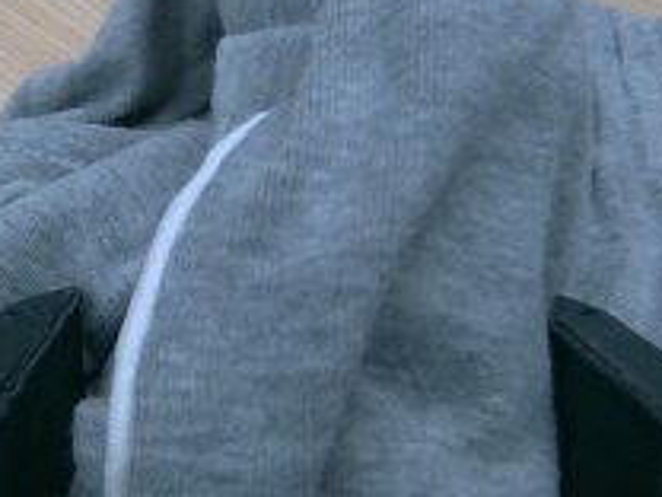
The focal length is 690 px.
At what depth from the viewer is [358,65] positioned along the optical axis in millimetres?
86

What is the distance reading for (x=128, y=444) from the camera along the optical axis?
0.072m

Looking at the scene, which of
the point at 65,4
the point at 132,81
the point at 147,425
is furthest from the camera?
the point at 65,4

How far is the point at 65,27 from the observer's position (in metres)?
0.184

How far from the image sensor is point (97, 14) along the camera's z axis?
0.618 feet

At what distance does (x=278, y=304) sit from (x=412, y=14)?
0.039m

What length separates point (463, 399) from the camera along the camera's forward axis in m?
0.084

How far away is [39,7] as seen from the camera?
0.612 ft

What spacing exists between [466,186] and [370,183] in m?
0.014

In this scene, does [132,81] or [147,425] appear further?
[132,81]

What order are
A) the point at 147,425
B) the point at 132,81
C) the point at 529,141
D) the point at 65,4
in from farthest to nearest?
1. the point at 65,4
2. the point at 132,81
3. the point at 529,141
4. the point at 147,425

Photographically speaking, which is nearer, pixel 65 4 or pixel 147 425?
pixel 147 425

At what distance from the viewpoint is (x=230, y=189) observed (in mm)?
83

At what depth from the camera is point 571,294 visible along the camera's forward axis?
119 millimetres

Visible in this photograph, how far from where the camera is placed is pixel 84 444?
80mm

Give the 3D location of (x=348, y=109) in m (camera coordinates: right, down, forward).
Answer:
(0.002, -0.016, 0.084)

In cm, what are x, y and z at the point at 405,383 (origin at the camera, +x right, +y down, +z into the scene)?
(0.9, 1.6, 8.4)

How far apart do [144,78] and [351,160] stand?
6.5 cm

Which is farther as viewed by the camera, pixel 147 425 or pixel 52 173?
pixel 52 173

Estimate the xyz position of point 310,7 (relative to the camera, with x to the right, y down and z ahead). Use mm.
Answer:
(-3, -36, 106)
